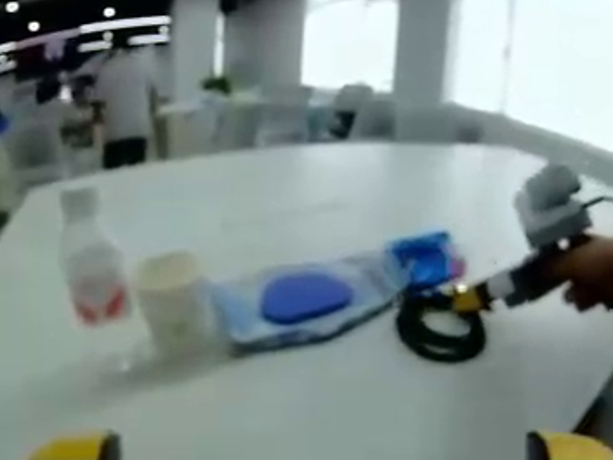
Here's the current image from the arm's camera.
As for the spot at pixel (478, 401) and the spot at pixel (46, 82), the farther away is the spot at pixel (46, 82).
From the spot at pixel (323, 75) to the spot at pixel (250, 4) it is 8.3 ft.
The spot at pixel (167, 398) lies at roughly 0.9 ft from the camera.
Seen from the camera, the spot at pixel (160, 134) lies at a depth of 10.3 ft.
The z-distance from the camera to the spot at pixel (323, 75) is 14.1 ft.
